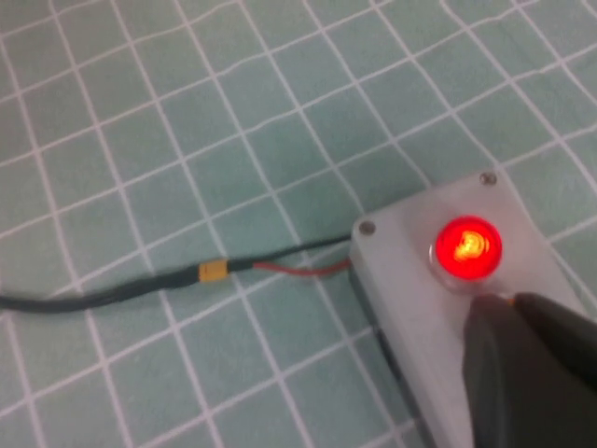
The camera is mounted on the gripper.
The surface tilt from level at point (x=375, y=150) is 0 degrees.
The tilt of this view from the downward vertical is 25 degrees.
